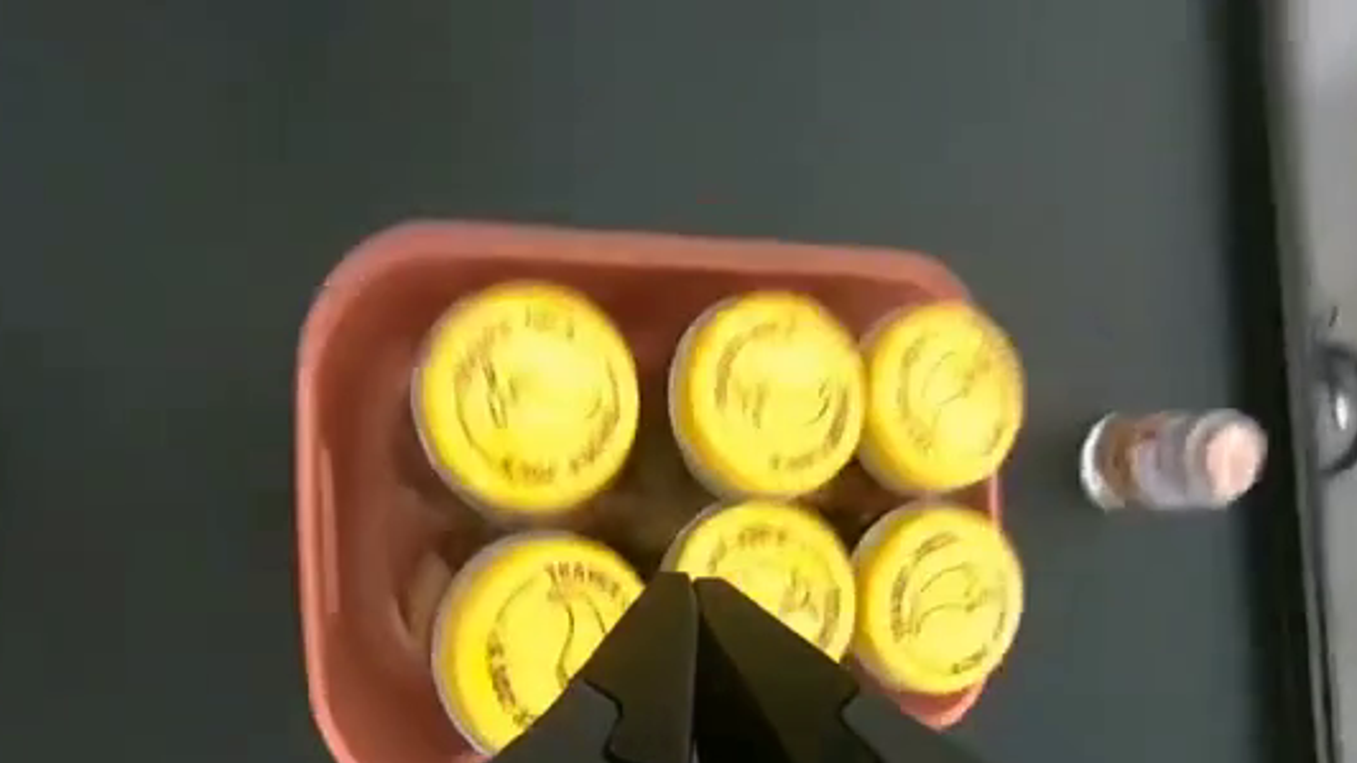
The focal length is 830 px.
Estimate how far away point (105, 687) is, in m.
0.25
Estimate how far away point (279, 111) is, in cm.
26.7
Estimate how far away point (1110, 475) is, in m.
0.37
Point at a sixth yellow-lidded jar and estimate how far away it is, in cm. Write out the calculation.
Location: (763, 391)
Opposite edges: (766, 292), (766, 496)
Size in pixels = 496 - 292 = 204 px
Actual size: about 5.0 cm
Depth = focal length * actual size / size in pixels = 830 * 5.0 / 204 = 20.3 cm
